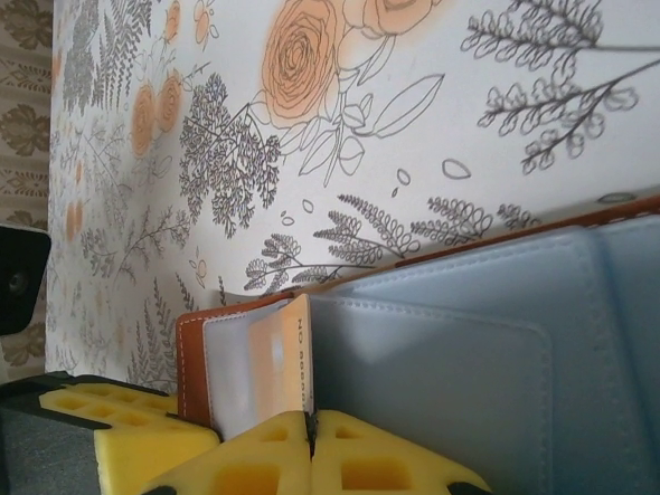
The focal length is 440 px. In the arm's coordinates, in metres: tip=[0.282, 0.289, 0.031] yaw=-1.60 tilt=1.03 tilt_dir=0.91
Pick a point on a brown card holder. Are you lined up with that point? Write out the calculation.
Brown card holder: pixel (194, 402)
Going straight down, the gripper lands at: (363, 421)
Offset right in the picture ≈ -0.073 m
Offset up in the picture ≈ -0.006 m, ignoring height (the point only appears above the landing spot because of the viewpoint)
Picture right, in the arm's axes = (cos(yaw), sin(yaw)) = (cos(-1.60), sin(-1.60)) = (-0.029, -1.000)
Picture up, in the arm's axes = (-sin(yaw), cos(yaw)) = (1.000, -0.029)
Move = offset right × picture right + offset up × picture up = -0.073 × (-0.029, -1.000) + (-0.006) × (1.000, -0.029) = (-0.004, 0.073) m
Target = tip + move = (0.282, 0.289) + (-0.004, 0.073) = (0.278, 0.362) m
Length of the move = √((-0.004)² + 0.073²) = 0.073 m
Lined up (within 0.02 m)? 0.073 ≥ 0.02, so no
